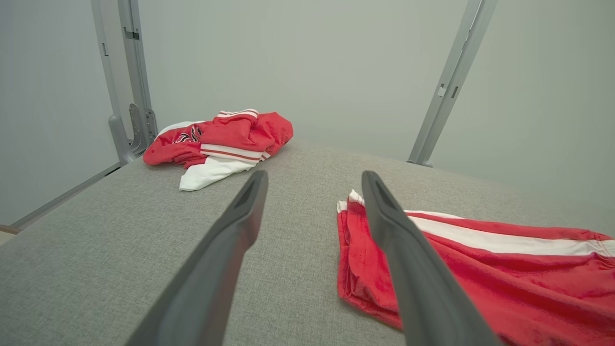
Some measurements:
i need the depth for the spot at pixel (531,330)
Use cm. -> 19
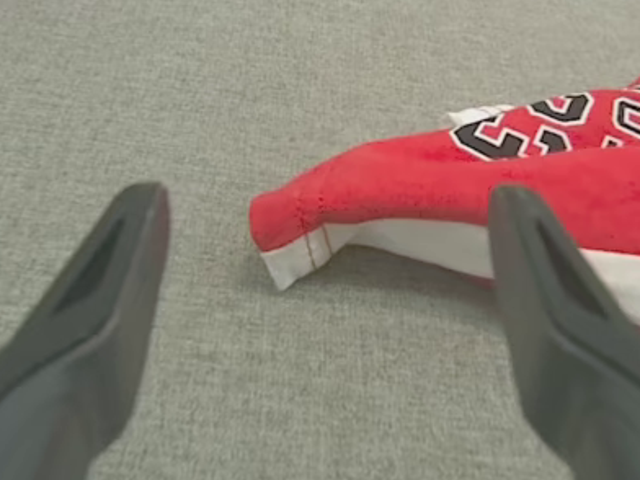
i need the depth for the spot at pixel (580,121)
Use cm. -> 22
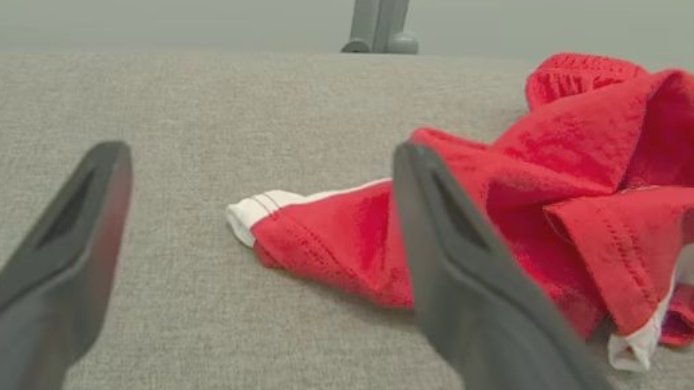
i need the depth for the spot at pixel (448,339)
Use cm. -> 9
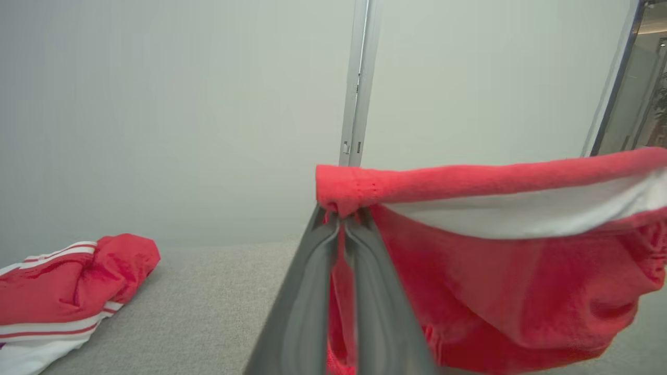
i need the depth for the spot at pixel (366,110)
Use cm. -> 73
